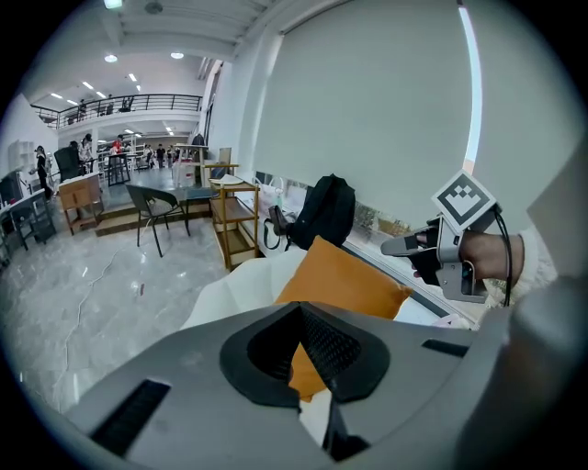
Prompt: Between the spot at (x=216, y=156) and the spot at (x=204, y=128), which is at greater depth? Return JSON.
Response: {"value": "spot at (x=204, y=128)"}

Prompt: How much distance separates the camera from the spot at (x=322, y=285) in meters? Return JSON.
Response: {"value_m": 0.45}

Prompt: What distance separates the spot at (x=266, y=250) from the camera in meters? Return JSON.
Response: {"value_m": 1.03}

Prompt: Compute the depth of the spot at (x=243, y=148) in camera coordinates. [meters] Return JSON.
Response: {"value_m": 1.30}

